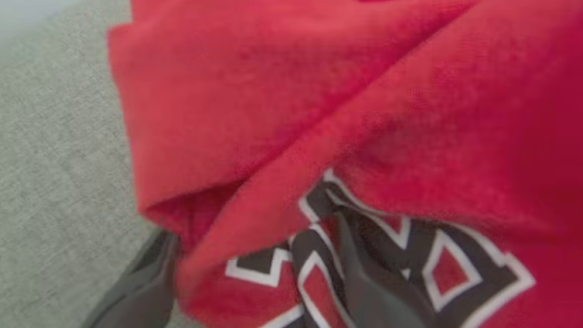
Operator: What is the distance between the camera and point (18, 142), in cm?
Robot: 14.0 cm.
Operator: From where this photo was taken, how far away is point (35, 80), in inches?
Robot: 6.2 in.
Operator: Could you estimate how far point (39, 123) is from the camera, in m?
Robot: 0.146 m.
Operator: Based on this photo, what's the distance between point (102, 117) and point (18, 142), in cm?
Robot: 3.5 cm.
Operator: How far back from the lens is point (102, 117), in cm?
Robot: 14.7 cm.
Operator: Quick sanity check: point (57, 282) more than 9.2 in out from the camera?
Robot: No.
